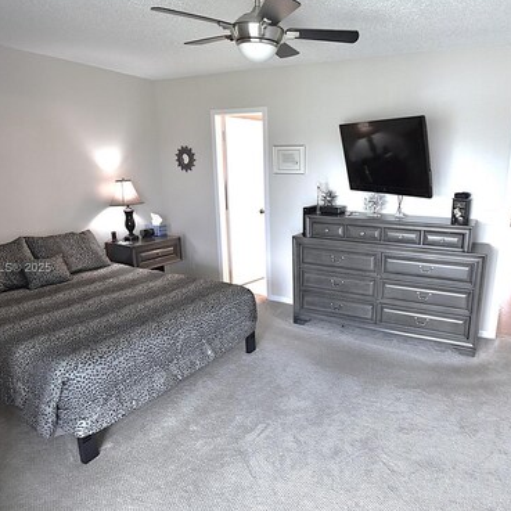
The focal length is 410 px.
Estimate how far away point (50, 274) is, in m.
3.344
